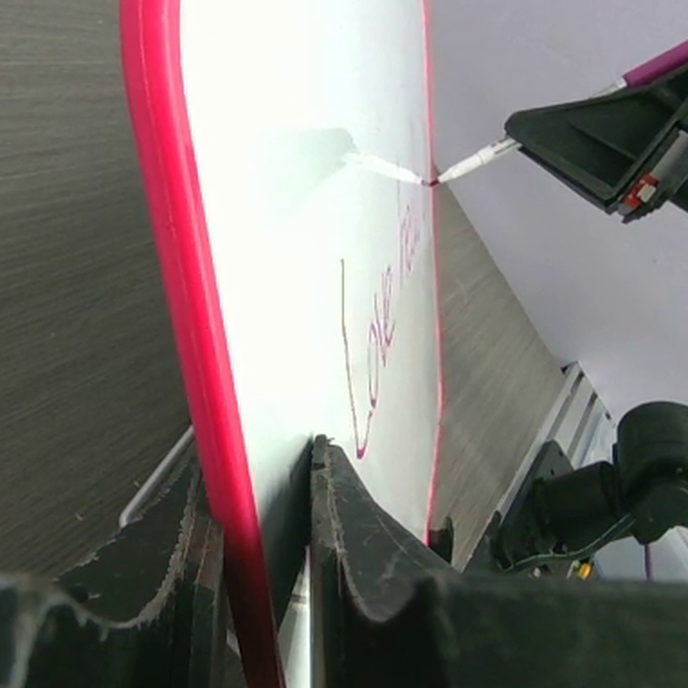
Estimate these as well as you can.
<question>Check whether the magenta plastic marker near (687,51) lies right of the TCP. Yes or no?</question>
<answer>Yes.</answer>
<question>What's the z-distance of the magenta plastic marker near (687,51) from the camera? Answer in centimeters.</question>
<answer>39.9</answer>
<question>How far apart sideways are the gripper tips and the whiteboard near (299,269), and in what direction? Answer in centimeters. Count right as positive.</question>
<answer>0.7</answer>
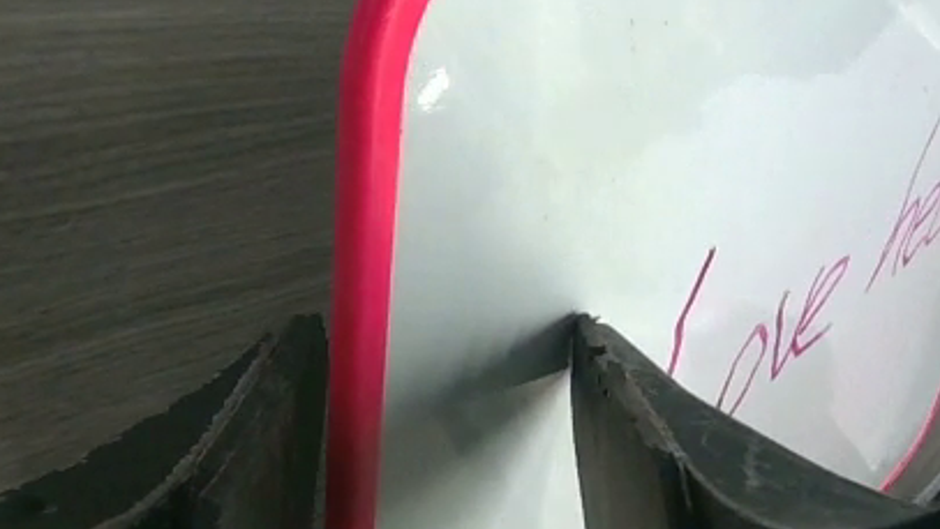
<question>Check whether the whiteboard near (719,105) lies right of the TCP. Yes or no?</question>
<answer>Yes.</answer>
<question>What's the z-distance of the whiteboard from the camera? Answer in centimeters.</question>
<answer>15.8</answer>
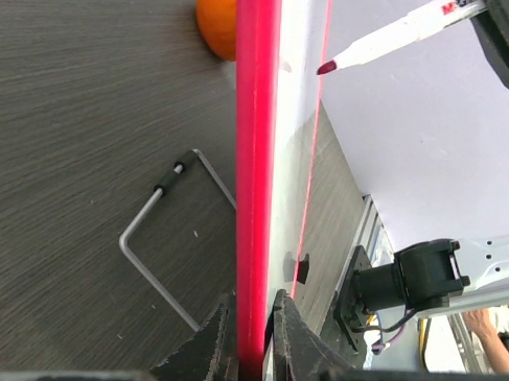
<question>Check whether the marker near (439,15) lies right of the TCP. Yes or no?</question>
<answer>Yes.</answer>
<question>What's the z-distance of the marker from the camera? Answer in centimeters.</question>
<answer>13.3</answer>
